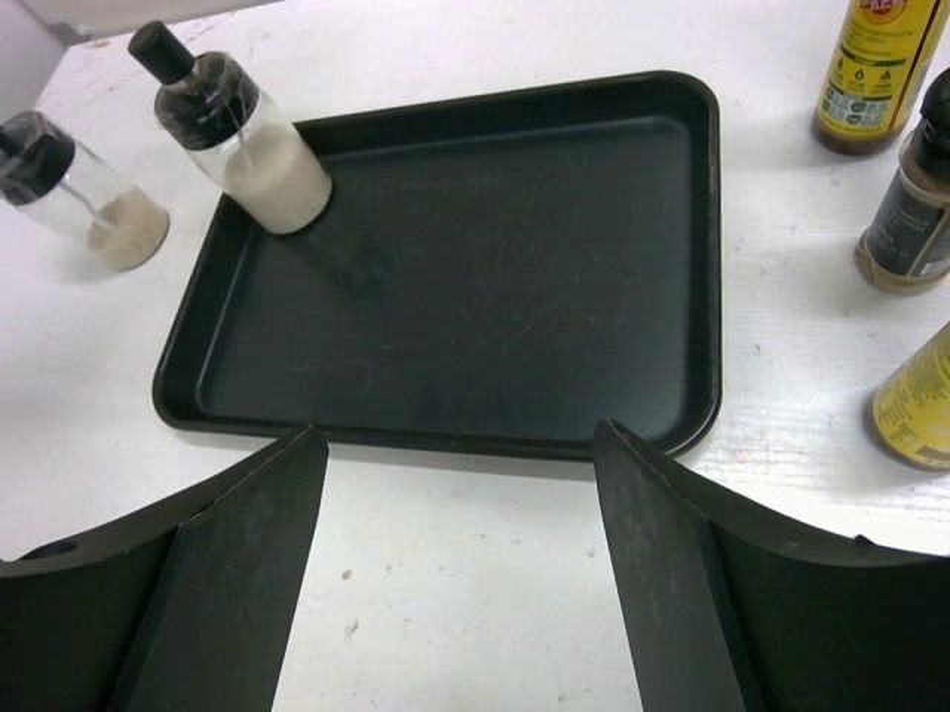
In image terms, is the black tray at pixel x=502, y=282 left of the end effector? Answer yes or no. no
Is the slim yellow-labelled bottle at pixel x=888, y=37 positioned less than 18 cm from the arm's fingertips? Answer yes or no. no
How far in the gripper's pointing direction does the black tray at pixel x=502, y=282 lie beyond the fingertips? 0.180 m
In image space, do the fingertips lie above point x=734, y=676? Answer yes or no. yes
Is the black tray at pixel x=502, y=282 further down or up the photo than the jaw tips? up
